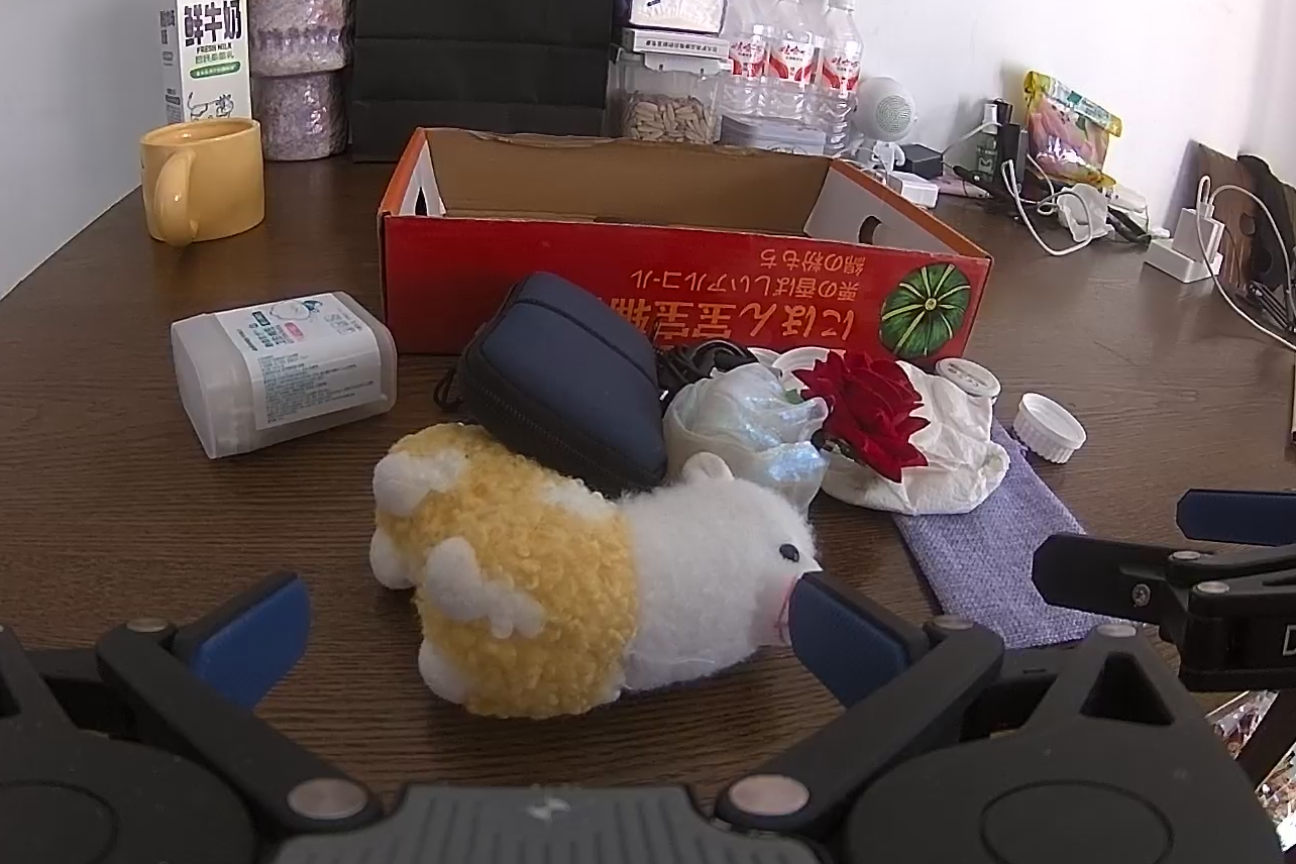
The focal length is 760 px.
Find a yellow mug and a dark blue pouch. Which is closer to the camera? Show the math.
Yellow mug: at (199, 168), depth ≈ 47.5 cm
Dark blue pouch: at (557, 378), depth ≈ 22.6 cm
Compare the depths: 22.6 < 47.5
Closer to the camera: dark blue pouch
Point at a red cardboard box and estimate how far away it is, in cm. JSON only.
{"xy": [770, 249], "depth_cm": 35.2}
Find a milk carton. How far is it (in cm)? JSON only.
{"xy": [204, 77], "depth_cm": 61.4}
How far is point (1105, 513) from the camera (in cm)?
28.7
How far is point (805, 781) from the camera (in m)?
0.061
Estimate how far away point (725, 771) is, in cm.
18.3
